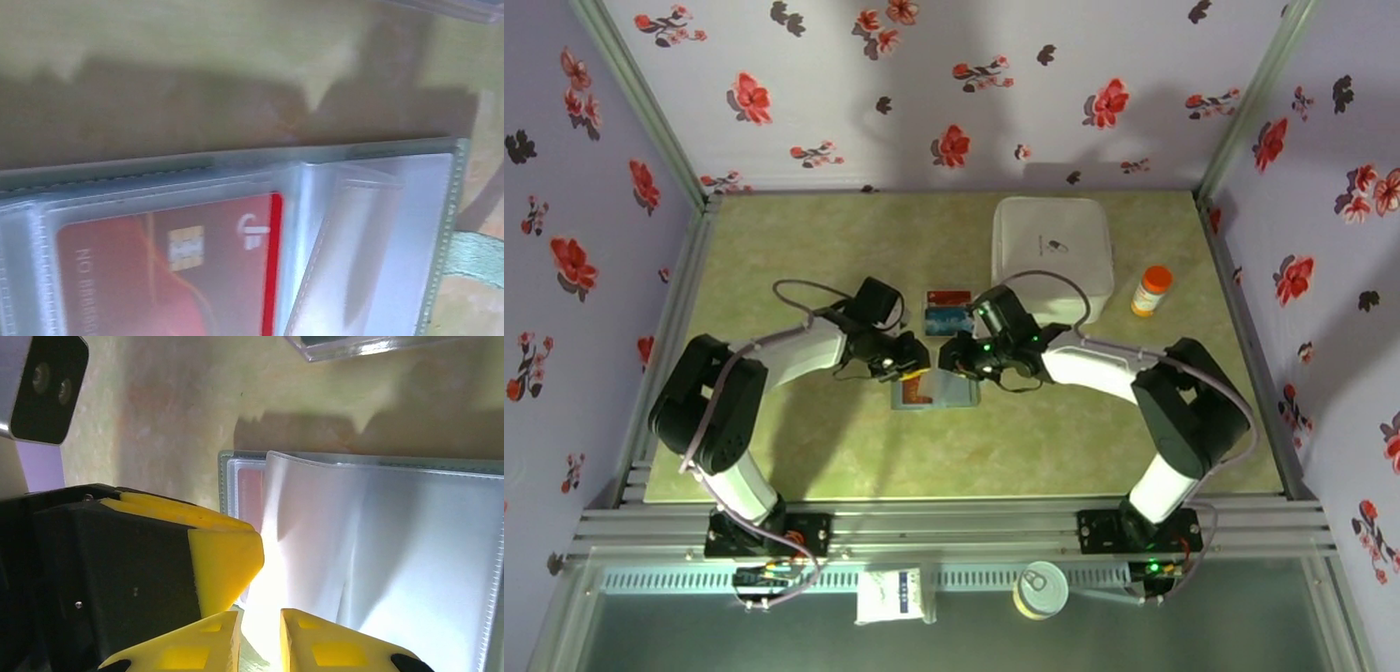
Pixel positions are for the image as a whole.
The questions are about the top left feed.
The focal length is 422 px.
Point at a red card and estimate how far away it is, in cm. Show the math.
Pixel: (164, 287)
Endpoints: (64, 314), (264, 284)
Size in pixels = sqrt((264 - 64)^2 + (314 - 284)^2) = 202 px
Physical size ≈ 5.0 cm
Depth = focal length * physical size / size in pixels = 422 * 5.0 / 202 = 10.4 cm
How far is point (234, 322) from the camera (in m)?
0.118
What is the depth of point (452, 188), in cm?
15.7
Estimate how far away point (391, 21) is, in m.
0.125
